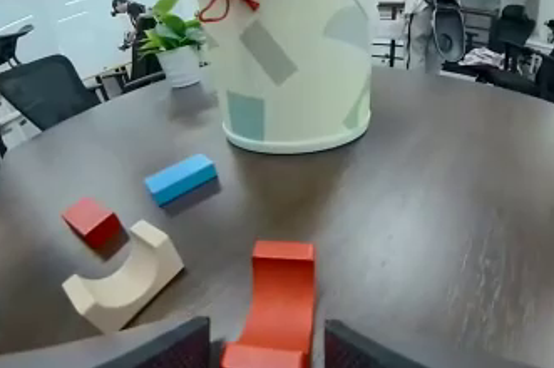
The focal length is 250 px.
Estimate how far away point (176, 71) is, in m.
0.568
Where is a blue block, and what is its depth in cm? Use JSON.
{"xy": [196, 169], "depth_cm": 21.5}
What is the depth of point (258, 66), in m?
0.196
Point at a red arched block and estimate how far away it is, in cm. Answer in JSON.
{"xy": [270, 355], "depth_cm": 10.1}
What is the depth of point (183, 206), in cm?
20.1
